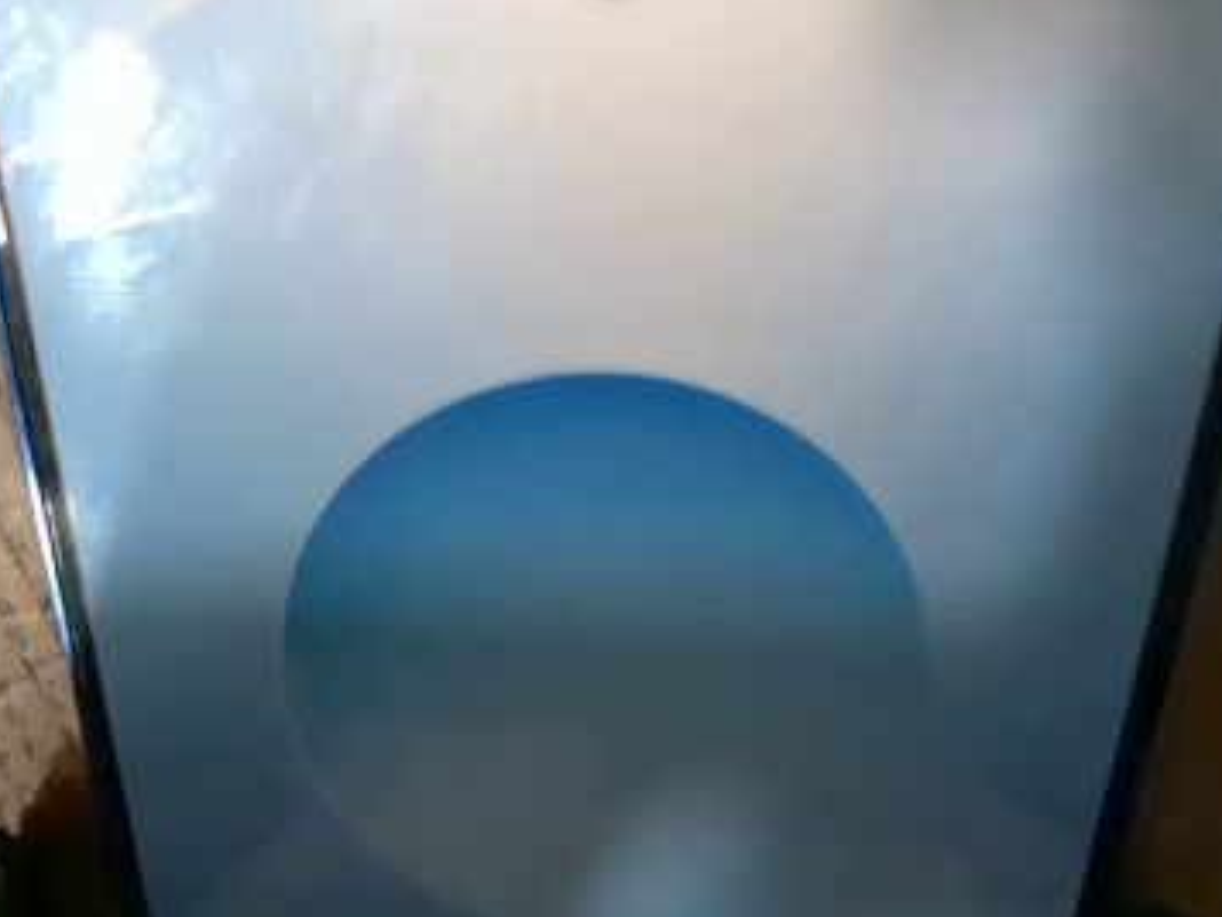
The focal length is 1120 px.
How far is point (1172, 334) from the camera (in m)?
0.065
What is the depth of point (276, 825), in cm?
8.3
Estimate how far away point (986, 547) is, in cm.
7.1
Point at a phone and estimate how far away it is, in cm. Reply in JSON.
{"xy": [633, 300], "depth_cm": 6.5}
